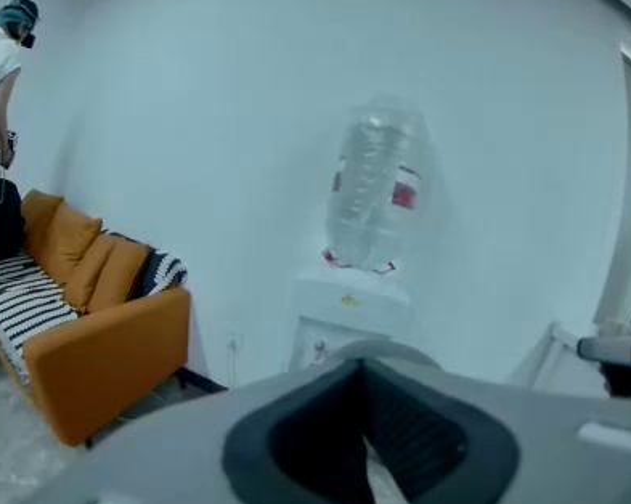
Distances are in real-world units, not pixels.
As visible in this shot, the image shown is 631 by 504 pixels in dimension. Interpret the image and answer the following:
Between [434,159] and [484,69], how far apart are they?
490 millimetres

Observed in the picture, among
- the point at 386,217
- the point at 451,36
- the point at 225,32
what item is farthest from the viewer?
the point at 225,32

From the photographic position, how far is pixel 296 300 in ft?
2.129

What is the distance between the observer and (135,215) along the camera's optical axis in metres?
1.131

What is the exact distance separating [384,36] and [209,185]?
99.6 cm

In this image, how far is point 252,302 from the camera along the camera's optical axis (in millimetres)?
1041

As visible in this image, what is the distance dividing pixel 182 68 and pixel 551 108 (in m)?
1.774

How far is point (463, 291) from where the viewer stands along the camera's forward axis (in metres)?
0.852

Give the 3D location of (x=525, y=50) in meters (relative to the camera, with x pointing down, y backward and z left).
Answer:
(-0.922, -0.641, -0.923)

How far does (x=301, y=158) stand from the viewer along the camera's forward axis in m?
0.920

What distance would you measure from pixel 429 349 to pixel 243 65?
1.499m

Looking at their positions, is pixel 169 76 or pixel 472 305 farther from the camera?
pixel 169 76

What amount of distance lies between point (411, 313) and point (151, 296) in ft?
3.516

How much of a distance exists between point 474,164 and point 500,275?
1.517 feet

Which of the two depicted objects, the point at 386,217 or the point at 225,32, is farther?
the point at 225,32

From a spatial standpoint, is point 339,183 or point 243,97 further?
point 243,97

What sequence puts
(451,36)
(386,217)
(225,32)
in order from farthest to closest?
1. (225,32)
2. (451,36)
3. (386,217)

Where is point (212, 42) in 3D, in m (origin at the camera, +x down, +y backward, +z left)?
(-1.027, -0.941, 0.544)

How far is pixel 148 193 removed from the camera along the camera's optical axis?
3.601 ft

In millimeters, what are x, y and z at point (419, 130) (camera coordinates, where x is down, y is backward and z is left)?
(-360, -623, -302)

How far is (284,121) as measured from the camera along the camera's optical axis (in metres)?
0.915

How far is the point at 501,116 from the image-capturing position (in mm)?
726

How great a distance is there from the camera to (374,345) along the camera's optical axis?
516 millimetres
